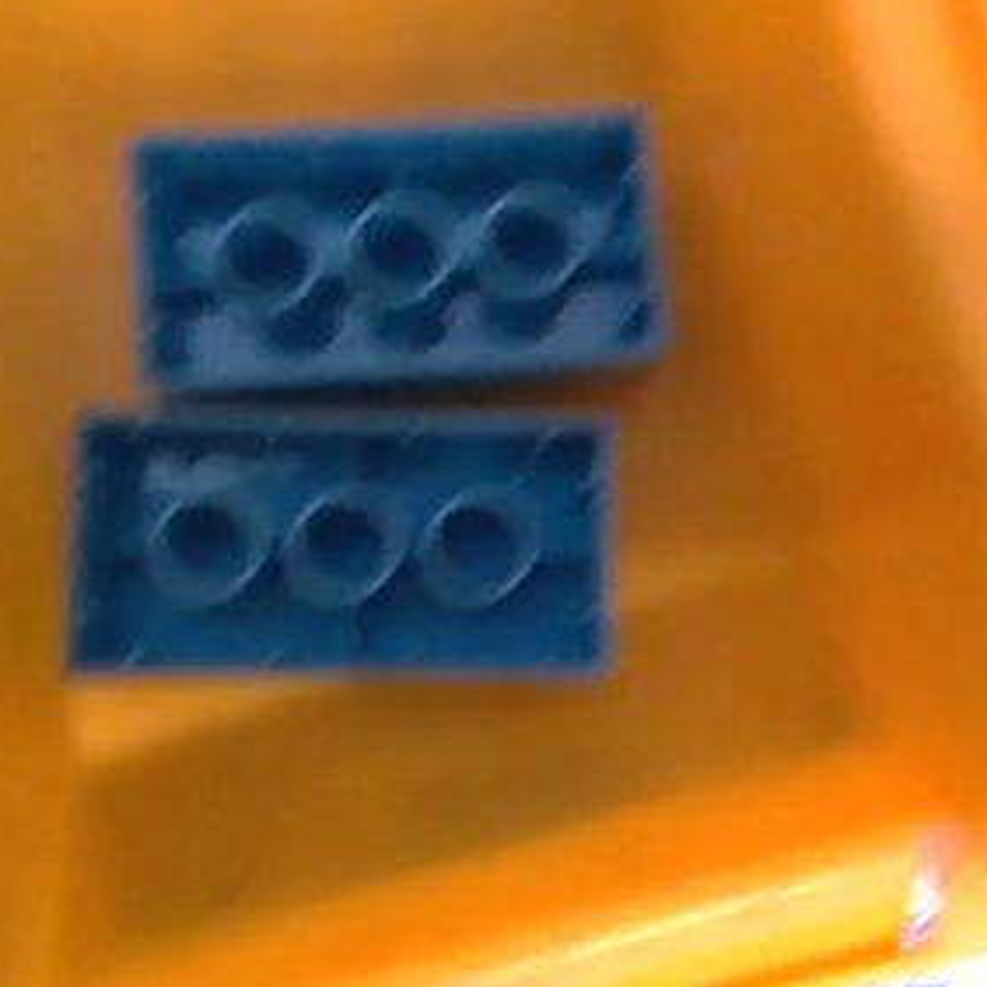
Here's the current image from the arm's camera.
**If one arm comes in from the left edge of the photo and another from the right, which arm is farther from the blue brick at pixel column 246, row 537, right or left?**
Right

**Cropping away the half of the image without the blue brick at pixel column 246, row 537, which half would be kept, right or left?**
Left

